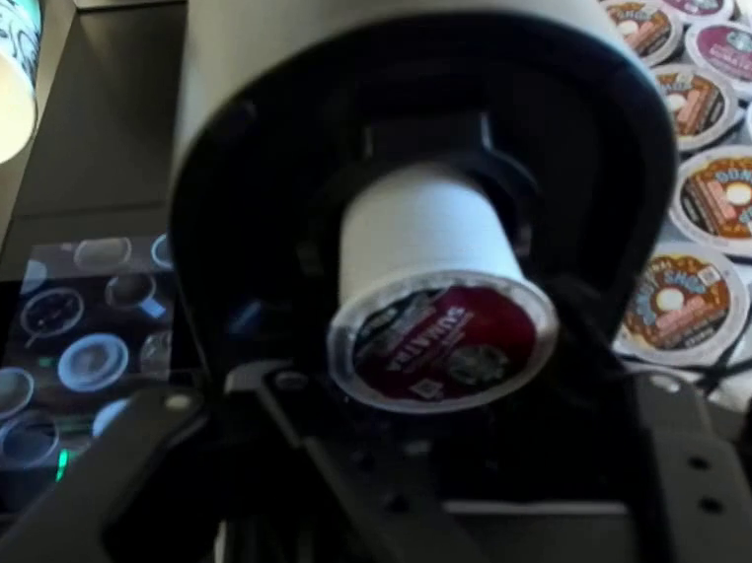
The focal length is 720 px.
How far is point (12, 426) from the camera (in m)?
0.218
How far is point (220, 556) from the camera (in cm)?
19.5
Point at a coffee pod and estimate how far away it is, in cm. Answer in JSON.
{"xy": [443, 327], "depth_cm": 14.2}
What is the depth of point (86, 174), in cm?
29.0
